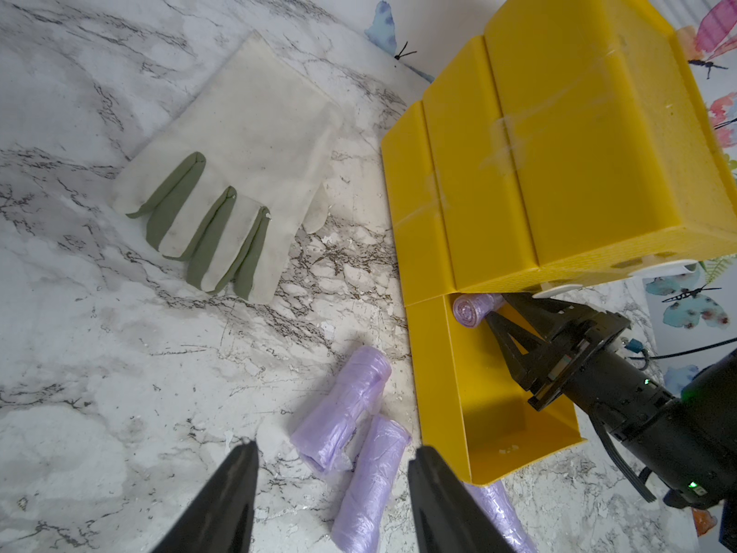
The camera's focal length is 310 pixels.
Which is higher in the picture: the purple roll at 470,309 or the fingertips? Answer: the purple roll at 470,309
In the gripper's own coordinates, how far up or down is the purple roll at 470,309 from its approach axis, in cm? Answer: down by 10.0 centimetres
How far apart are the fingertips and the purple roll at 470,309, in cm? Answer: approximately 30.7 centimetres
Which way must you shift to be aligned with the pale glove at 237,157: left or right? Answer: left
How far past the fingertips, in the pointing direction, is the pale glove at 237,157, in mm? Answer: approximately 251 millimetres
